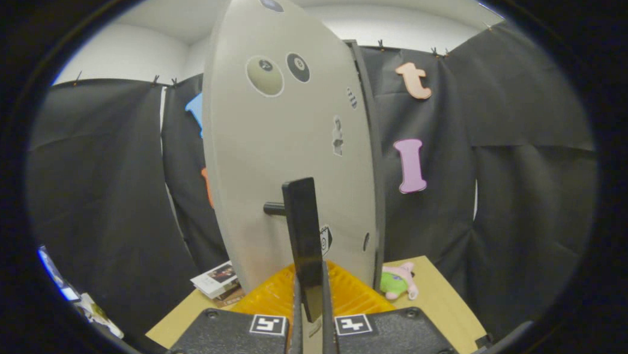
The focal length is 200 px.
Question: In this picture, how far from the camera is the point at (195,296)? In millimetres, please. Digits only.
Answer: 243

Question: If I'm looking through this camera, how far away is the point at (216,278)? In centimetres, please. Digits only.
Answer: 24

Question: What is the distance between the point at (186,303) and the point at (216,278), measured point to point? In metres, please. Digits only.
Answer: 0.10

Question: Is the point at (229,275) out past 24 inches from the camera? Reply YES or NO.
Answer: NO

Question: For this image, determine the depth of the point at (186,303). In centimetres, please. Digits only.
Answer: 22

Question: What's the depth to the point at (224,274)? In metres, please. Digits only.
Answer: 0.26

